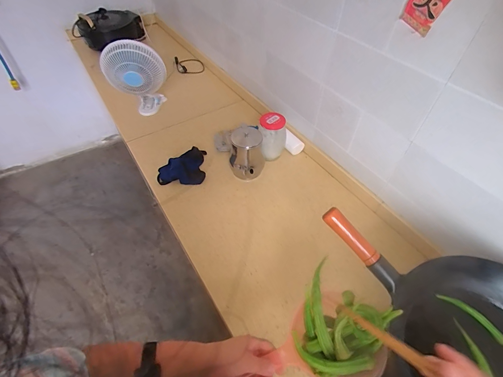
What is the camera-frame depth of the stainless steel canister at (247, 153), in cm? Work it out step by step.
Edges: (247, 125), (247, 180)
Real span across the line of sight ≈ 18.3 cm
Span in the image = 180 - 125 = 55 px
Focal length ≈ 280 px
Depth = focal length × real span / span in the image = 280 × 18.3 / 55 = 93.2 cm
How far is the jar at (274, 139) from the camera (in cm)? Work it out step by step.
Edges: (272, 111), (273, 160)
Real span across the line of sight ≈ 17.2 cm
Span in the image = √((273 - 272)² + (160 - 111)²) = 49 px
Depth = focal length × real span / span in the image = 280 × 17.2 / 49 = 98.3 cm
